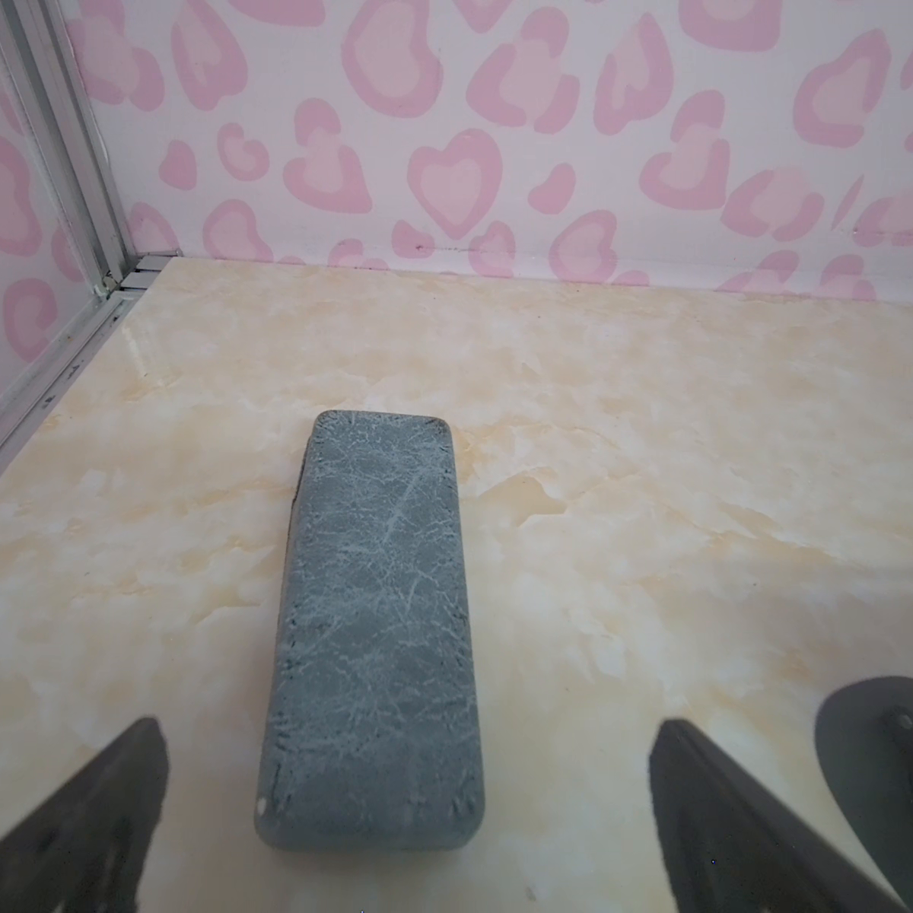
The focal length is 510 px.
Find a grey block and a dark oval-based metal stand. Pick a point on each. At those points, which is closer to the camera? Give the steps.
Grey block: pixel (373, 736), depth ≈ 15.3 cm
Dark oval-based metal stand: pixel (849, 733), depth ≈ 18.7 cm
Compare the depths: 15.3 < 18.7
Closer to the camera: grey block
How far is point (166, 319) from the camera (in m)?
0.356
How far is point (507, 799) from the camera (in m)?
0.171
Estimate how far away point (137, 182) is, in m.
0.421
